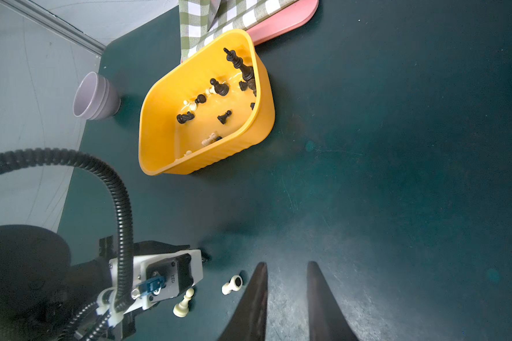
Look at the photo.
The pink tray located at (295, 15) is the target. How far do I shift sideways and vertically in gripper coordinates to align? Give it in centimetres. The in-plane displacement from the gripper axis to the pink tray located at (295, 15) amounts to 2.1 centimetres to the right and 15.0 centimetres up.
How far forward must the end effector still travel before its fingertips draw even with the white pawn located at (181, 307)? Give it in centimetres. Approximately 10.8 centimetres.
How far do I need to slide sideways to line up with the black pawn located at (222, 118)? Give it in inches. For the black pawn located at (222, 118): 4.1 inches to the left.
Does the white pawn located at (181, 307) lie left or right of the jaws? My answer: left.
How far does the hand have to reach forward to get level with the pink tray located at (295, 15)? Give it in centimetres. 32.5 centimetres in the pointing direction.
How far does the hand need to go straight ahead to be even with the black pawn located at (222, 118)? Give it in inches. Roughly 10.8 inches.
